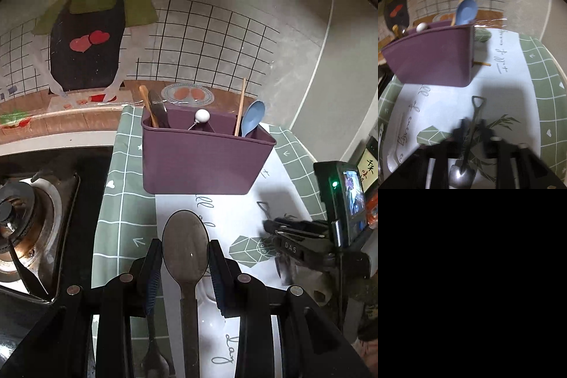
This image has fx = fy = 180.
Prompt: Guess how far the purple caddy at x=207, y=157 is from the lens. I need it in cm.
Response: Roughly 22.9 centimetres.

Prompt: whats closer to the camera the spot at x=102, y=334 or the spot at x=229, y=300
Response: The spot at x=102, y=334, it seems.

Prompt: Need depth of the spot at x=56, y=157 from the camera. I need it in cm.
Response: Close to 27.3 centimetres.

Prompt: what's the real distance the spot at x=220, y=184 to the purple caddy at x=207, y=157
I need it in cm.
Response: About 6.0 centimetres apart.

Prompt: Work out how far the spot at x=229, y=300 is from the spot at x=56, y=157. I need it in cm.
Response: That's roughly 36.2 centimetres.

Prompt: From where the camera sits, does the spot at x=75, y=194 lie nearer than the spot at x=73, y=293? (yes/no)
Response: no

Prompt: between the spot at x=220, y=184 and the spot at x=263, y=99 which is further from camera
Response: The spot at x=263, y=99 is deeper.

